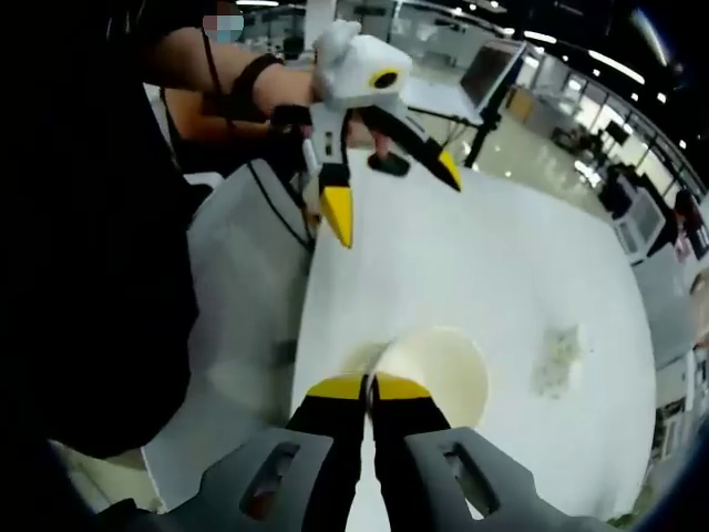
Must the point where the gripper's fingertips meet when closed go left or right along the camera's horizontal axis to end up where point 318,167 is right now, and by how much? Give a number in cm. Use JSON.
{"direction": "left", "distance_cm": 4.8}

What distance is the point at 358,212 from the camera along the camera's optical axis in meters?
0.43

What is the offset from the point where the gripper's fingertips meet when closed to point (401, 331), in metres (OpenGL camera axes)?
(0.039, -0.031, -0.190)

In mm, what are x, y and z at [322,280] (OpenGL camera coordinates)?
(-64, -16, -348)

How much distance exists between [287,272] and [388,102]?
10.39 inches

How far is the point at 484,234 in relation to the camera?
0.44m

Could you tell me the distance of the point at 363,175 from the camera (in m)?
0.49

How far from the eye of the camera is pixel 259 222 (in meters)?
0.28

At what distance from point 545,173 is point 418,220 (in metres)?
3.44

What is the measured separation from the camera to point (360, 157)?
529mm

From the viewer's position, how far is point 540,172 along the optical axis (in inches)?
94.84

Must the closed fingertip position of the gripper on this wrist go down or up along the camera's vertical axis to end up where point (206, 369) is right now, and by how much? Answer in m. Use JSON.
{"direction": "down", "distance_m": 0.050}

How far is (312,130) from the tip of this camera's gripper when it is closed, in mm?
187

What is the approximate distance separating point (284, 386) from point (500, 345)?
333 millimetres

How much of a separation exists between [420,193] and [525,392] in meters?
0.44

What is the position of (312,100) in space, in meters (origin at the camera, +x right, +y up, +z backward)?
(-0.052, 0.166, -0.183)

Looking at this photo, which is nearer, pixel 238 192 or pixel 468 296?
pixel 238 192

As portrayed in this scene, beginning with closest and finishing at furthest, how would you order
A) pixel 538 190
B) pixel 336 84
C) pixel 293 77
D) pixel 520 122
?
pixel 336 84, pixel 293 77, pixel 538 190, pixel 520 122

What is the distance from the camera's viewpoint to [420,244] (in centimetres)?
40.3

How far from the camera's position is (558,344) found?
0.32 meters

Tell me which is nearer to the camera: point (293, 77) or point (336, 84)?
point (336, 84)

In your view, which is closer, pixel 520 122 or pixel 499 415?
pixel 499 415

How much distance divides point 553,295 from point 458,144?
8.939 ft

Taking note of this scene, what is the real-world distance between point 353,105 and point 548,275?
1.637 feet

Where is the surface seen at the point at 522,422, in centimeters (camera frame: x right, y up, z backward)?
(24.5, -23.9, -24.8)

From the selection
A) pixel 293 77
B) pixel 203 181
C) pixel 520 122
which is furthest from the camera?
pixel 520 122

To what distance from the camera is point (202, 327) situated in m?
0.20
